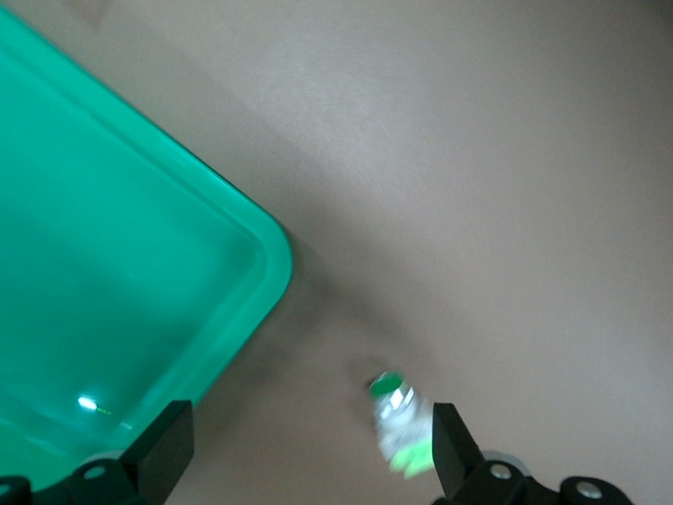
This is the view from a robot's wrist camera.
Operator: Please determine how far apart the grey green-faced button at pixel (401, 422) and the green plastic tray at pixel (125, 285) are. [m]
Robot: approx. 0.224 m
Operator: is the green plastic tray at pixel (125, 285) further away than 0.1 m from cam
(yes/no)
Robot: yes
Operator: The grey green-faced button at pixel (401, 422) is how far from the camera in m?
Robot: approx. 0.310 m
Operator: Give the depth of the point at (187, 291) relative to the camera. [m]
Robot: approx. 0.281 m
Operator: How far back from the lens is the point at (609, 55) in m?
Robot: approx. 0.248 m
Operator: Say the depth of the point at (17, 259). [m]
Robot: approx. 0.272 m
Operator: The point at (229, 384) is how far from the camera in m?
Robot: approx. 0.299 m
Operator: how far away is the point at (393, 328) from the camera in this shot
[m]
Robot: approx. 0.290 m
